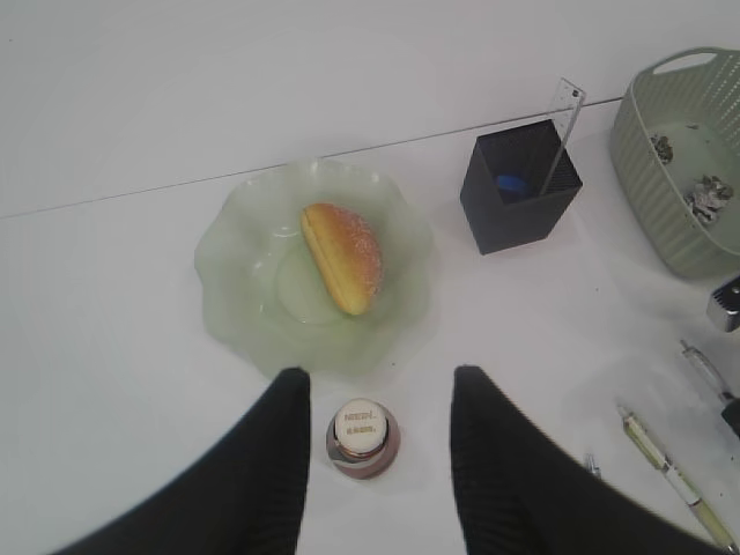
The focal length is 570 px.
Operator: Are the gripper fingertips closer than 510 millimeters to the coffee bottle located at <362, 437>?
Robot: Yes
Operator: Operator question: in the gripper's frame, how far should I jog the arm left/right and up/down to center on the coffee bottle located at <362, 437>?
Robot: Left: 9 millimeters, down: 155 millimeters
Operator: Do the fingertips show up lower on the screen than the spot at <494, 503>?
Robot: No
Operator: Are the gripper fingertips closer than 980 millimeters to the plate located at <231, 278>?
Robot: Yes
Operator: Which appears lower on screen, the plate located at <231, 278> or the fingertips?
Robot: The fingertips
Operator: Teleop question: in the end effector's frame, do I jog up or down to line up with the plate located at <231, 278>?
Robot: Down
